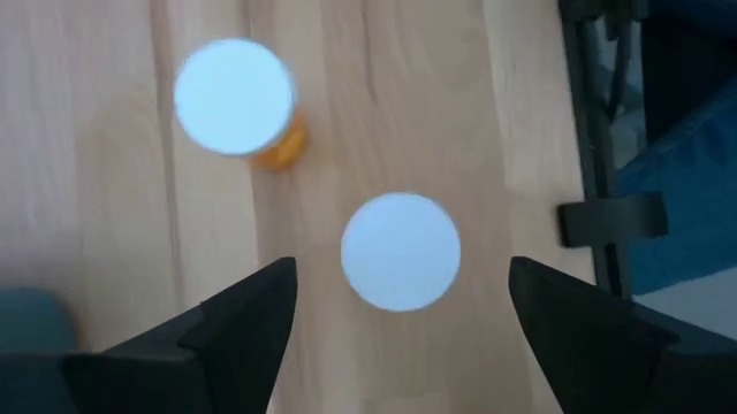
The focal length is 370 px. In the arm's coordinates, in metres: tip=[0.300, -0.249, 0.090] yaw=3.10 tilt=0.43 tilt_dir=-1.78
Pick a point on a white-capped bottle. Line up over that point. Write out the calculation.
White-capped bottle: at (401, 250)
Spot straight below the gripper: (393, 267)
Offset right in the image ≈ 0.003 m
Offset up in the image ≈ 0.006 m
Image right, in the arm's axes = (cos(yaw), sin(yaw)) = (cos(3.10), sin(3.10)) = (-0.999, 0.042)
Image up, in the arm's axes = (-sin(yaw), cos(yaw)) = (-0.042, -0.999)
Move = offset right × image right + offset up × image up = 0.003 × (-0.999, 0.042) + 0.006 × (-0.042, -0.999) = (-0.003, -0.006) m
Target = tip + move = (0.300, -0.249) + (-0.003, -0.006) = (0.297, -0.255) m
Distance to move = √((-0.003)² + (-0.006)²) = 0.007 m
Lined up already (within 0.02 m)? 0.007 < 0.02, so yes
